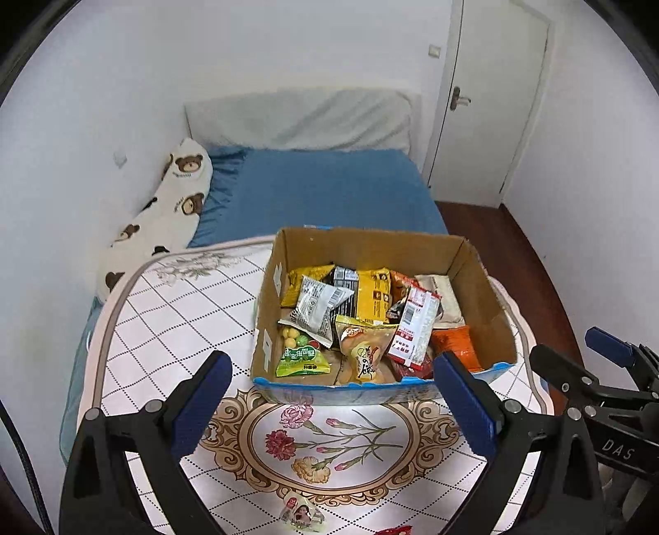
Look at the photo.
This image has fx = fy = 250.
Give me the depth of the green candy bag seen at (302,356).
roughly 0.336 m
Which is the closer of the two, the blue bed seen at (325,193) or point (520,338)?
point (520,338)
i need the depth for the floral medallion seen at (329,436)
roughly 0.292 m
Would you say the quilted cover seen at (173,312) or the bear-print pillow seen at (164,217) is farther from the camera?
the bear-print pillow
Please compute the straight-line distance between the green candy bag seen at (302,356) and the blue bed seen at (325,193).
roughly 1.035 m
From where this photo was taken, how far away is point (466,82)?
roughly 1.168 m
